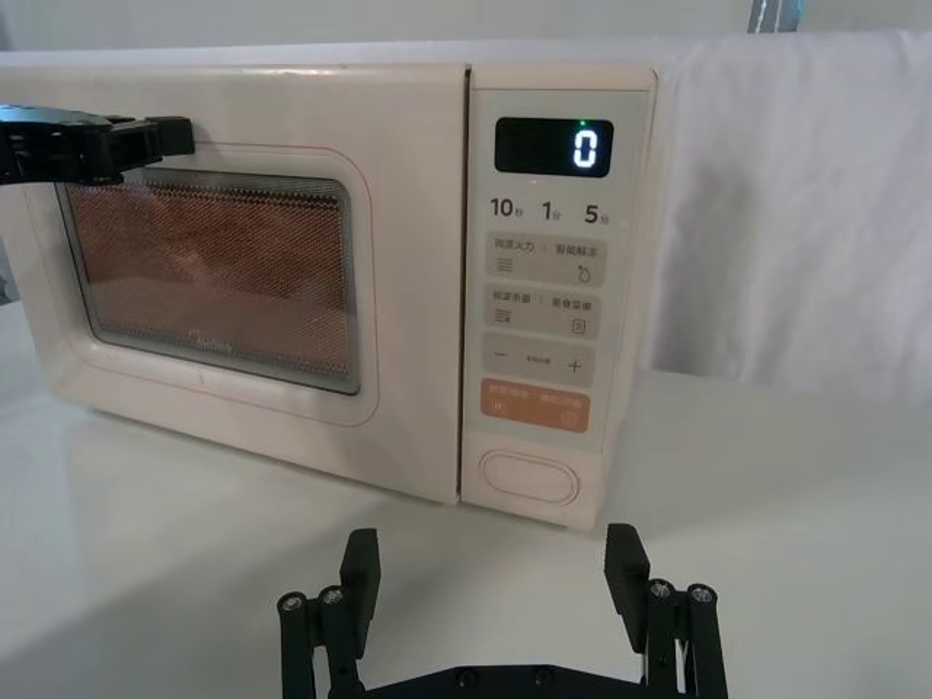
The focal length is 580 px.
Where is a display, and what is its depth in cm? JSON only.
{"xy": [535, 146], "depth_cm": 25.9}
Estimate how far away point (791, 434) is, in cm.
45.9
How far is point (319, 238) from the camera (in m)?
0.32
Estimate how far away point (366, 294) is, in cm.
32.3
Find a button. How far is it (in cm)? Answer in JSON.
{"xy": [558, 363], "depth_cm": 29.4}
